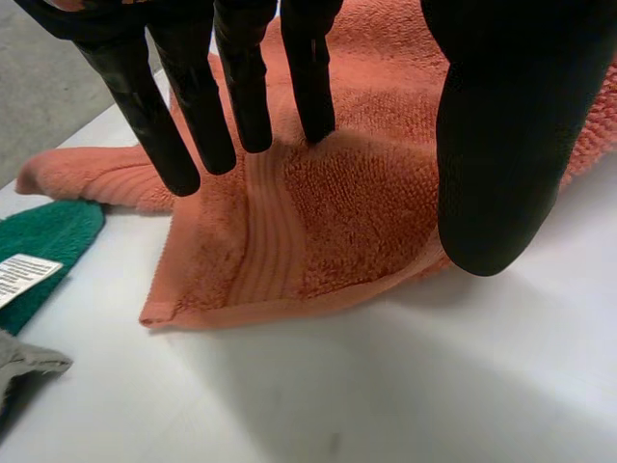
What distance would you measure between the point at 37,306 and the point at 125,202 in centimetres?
7.8

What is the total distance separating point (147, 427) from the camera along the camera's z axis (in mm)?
138

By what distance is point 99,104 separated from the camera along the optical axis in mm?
551

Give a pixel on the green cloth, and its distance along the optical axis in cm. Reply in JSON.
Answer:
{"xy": [39, 242], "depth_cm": 24.6}

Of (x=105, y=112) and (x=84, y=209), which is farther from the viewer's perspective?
(x=105, y=112)

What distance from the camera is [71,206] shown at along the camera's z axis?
26.4cm

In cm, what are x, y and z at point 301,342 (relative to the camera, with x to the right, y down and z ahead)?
(-0.3, 3.9, 13.5)

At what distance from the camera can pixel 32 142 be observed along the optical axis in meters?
0.511

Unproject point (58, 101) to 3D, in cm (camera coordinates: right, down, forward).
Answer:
(-34.7, -18.4, 51.8)

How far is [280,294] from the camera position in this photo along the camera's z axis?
5.82 inches

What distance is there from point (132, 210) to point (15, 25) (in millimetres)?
413

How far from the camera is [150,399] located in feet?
0.478

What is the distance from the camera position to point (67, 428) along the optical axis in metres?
0.151

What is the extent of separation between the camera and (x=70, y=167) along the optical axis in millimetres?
259

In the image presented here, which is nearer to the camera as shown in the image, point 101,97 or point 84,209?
point 84,209

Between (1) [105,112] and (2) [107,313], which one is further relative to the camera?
(1) [105,112]

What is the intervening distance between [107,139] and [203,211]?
337 mm

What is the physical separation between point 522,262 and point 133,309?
17.1cm

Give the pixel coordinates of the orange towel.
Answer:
(348, 203)
